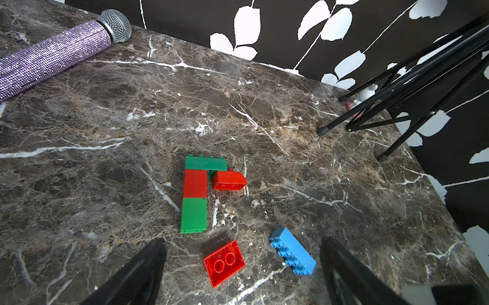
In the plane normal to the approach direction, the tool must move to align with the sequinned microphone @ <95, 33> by 0.246 meters to the left and 0.120 meters up.
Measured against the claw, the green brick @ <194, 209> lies left.
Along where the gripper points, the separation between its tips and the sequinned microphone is 0.281 meters.
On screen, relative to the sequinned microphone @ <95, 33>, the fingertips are lower.
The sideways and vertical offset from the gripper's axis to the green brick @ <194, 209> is 0.060 meters to the left and 0.081 meters down.
